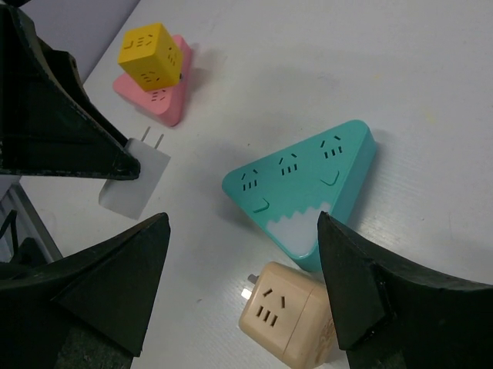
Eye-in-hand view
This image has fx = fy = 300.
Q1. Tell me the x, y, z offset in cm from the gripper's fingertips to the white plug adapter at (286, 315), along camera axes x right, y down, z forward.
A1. (2.9, 7.3, 5.8)

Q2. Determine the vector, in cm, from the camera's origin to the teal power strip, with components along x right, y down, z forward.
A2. (5.4, -0.6, 25.6)

